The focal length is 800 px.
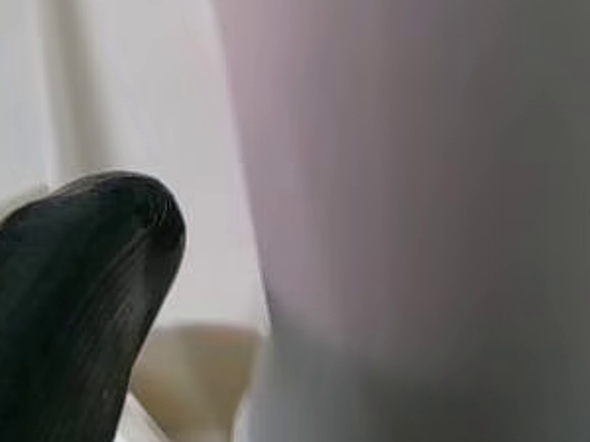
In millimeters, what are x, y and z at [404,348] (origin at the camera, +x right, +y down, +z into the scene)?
(8, 9, 59)

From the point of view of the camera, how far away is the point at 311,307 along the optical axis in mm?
62

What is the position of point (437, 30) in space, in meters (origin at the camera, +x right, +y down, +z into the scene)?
(0.009, -0.012, 0.048)

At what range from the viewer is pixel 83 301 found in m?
0.072

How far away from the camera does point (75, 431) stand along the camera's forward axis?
0.070 m

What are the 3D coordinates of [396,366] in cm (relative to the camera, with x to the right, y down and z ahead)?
(0.8, 1.1, 6.0)

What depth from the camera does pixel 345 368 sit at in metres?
0.063

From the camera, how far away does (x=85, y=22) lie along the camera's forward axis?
7.79 inches

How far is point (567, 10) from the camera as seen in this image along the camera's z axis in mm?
48

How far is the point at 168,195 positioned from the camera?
0.099m

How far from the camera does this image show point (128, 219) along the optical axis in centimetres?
8.5

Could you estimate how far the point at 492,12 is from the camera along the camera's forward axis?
4.7 centimetres
